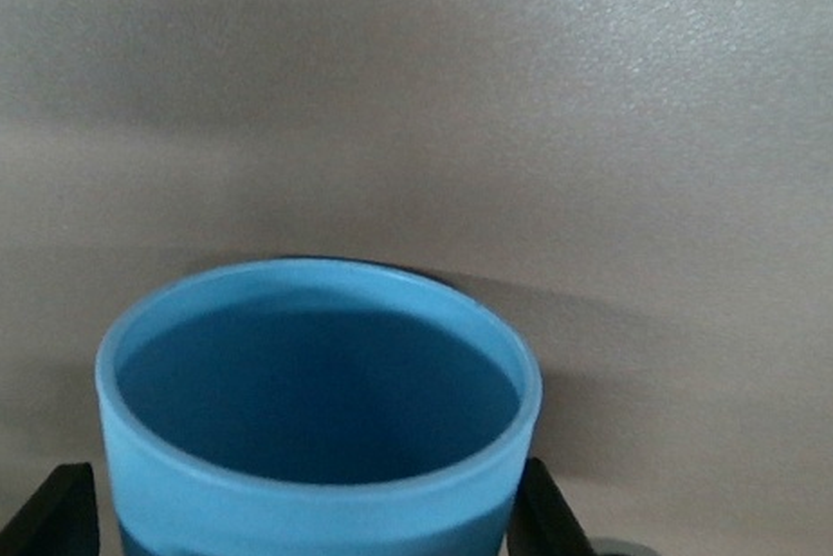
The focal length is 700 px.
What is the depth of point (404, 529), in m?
0.104
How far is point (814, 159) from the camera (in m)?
0.144
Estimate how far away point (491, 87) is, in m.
0.149
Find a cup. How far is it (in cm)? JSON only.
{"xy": [318, 419], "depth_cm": 17.3}
